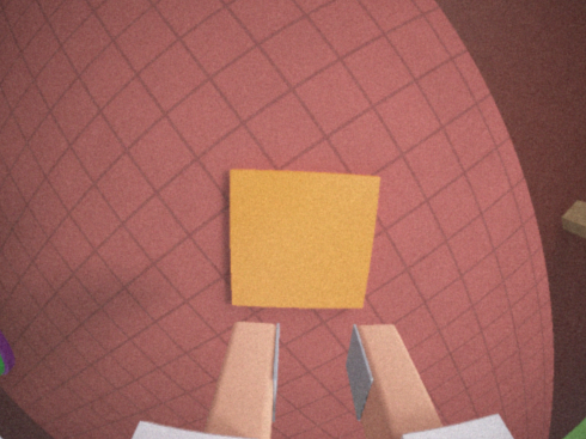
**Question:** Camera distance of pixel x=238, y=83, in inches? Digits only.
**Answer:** 7.1

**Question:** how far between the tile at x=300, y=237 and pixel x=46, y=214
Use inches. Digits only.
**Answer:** 8.7

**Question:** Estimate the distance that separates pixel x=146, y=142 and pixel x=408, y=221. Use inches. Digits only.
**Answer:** 7.8

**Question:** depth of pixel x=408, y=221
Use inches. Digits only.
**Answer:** 8.2

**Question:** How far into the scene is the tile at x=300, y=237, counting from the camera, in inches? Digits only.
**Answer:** 7.9

